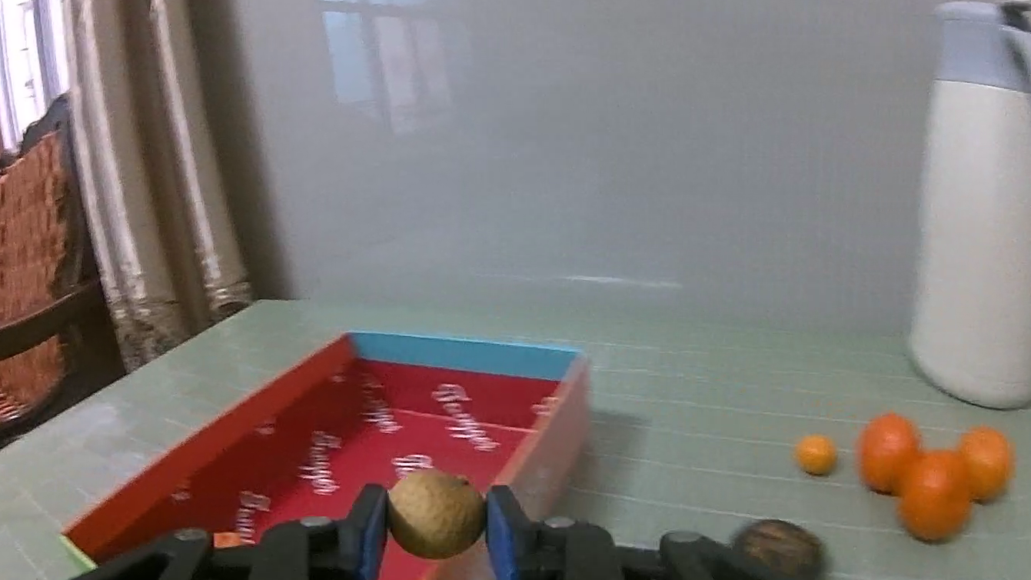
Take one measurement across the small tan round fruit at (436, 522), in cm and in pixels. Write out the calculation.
Physical size ≈ 2.0 cm
Edge pixels: (436, 469), (436, 560)
Size in pixels = 560 − 469 = 91 px
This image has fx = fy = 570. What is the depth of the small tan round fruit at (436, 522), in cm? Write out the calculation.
Depth = focal length × physical size ÷ size in pixels = 570 × 2.0 ÷ 91 = 12.5 cm
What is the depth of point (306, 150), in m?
0.64
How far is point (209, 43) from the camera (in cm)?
65.0
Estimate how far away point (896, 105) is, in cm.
29.8
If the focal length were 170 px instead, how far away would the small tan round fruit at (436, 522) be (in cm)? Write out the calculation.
Depth = focal length × physical size ÷ size in pixels = 170 × 2.0 ÷ 91 = 3.7 cm
